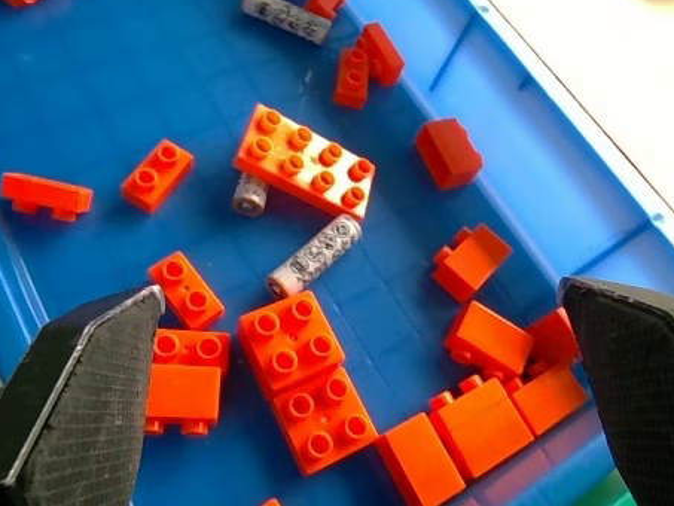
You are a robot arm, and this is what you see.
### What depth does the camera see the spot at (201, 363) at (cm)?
~20.7 cm.

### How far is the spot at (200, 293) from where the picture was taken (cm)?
~21.8 cm.

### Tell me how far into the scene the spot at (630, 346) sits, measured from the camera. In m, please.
~0.081 m.

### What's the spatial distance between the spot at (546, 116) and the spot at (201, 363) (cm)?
~16.9 cm.

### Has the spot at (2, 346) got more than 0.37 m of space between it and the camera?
No.

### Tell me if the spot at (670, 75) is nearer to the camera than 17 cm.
No.

